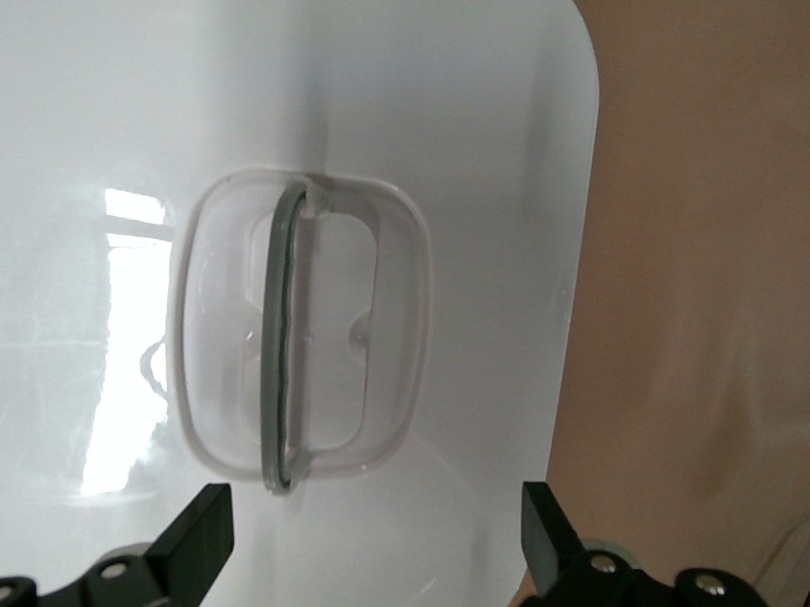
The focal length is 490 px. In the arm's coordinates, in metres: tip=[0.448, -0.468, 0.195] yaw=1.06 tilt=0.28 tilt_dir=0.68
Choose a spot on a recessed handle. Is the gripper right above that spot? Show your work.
Recessed handle: at (289, 343)
Going straight down, the gripper lands at: (339, 389)
Gap right in the picture ~ -0.024 m
Gap up in the picture ~ 0.029 m
Picture right, in the arm's axes = (cos(yaw), sin(yaw)) = (cos(1.06), sin(1.06)) = (0.489, 0.872)
Picture up, in the arm's axes = (-sin(yaw), cos(yaw)) = (-0.872, 0.489)
Move = gap right * picture right + gap up * picture up = -0.024 * (0.489, 0.872) + 0.029 * (-0.872, 0.489) = (-0.037, -0.007) m
Target = tip + move = (0.448, -0.468) + (-0.037, -0.007) = (0.411, -0.475) m
Length of the move = sqrt((-0.037)**2 + (-0.007)**2) = 0.038 m
Lined up (within 0.02 m)? 0.038 >= 0.02, so no
